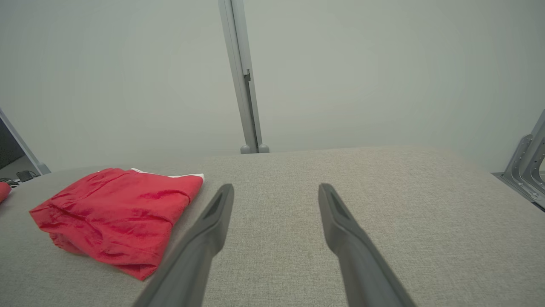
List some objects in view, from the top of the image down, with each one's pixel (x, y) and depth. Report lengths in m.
- gray metal bracket: [232, 15]; 0.595 m
- red folded cloth: [124, 220]; 0.239 m

